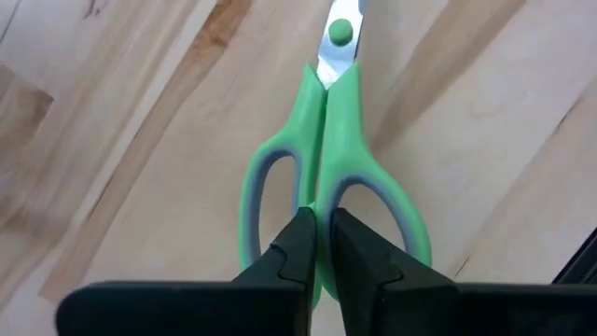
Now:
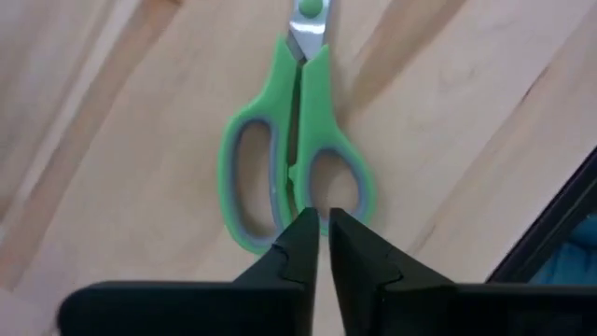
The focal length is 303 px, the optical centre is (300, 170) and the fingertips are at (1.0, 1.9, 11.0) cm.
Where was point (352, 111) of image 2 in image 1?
[384, 143]
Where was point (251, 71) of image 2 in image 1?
[286, 104]
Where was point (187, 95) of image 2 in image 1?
[227, 128]
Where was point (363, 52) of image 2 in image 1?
[395, 87]
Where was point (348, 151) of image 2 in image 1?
[377, 178]
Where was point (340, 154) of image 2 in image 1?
[369, 182]
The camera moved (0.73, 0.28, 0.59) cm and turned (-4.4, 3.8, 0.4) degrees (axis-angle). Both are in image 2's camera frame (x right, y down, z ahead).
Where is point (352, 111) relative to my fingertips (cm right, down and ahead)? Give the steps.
Match in image 1: (384, 143)
Lens distortion: small, but the point shifts too little to triangulate reliably
Depth by eye ≈ 15.1 cm
Right of the camera = (x - centre x) · depth / focal length = (352 - 300) · 15.1 / 303 = 2.6 cm
Down from the camera = (y - centre y) · depth / focal length = (111 - 170) · 15.1 / 303 = -2.9 cm
Offset = (right, down, depth) - fingertips = (2.6, -2.9, 15.1) - (1.0, 1.9, 11.0) = (1.6, -4.8, 4.1) cm
Would the fingertips close on that exact spot? no
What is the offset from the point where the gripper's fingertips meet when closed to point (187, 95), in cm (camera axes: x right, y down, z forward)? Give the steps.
Match in image 1: (227, 128)
Lens distortion: small, but the point shifts too little to triangulate reliably
Depth by eye ≈ 14.2 cm
Right of the camera = (x - centre x) · depth / focal length = (187 - 300) · 14.2 / 303 = -5.3 cm
Down from the camera = (y - centre y) · depth / focal length = (95 - 170) · 14.2 / 303 = -3.5 cm
Offset = (right, down, depth) - fingertips = (-5.3, -3.5, 14.2) - (1.0, 1.9, 11.0) = (-6.3, -5.4, 3.2) cm
Would the fingertips close on that exact spot? no
